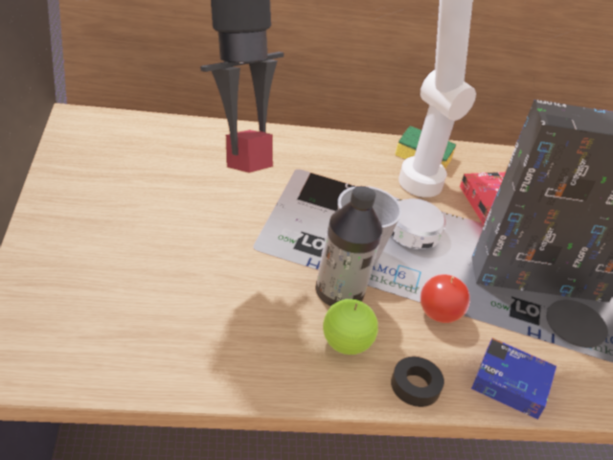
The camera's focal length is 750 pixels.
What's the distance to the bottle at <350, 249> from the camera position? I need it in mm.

942 mm.

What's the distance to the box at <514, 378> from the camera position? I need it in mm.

931 mm.

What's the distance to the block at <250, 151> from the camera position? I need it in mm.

910 mm.

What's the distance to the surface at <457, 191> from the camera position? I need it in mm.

1256 mm.

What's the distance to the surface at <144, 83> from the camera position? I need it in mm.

1464 mm.

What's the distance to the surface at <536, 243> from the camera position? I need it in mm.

1032 mm.

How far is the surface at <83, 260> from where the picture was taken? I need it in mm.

1014 mm.

